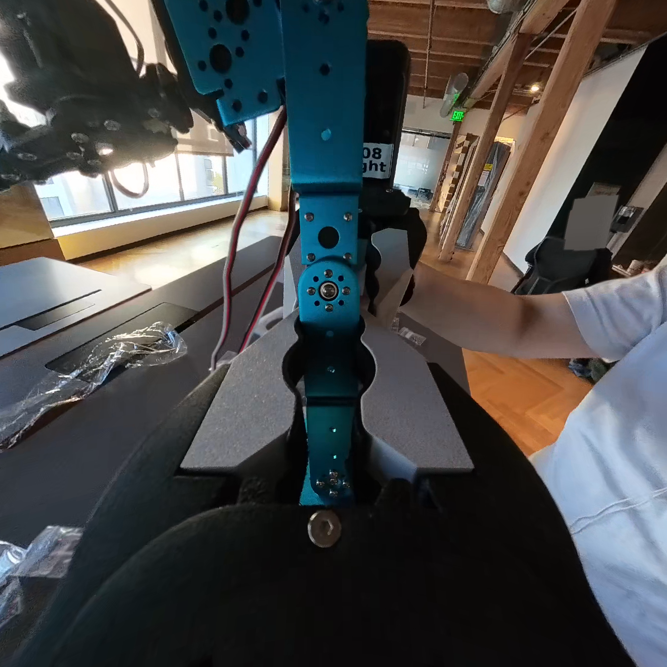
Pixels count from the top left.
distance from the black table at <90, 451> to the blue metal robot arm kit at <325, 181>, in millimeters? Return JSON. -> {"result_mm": 436}
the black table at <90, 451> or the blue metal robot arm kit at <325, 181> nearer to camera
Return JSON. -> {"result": "blue metal robot arm kit"}
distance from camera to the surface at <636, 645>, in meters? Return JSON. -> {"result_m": 0.284}
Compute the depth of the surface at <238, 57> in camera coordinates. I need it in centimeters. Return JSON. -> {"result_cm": 8.9}
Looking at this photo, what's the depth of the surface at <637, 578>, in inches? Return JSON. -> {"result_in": 11.2}
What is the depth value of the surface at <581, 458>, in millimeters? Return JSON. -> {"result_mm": 365}
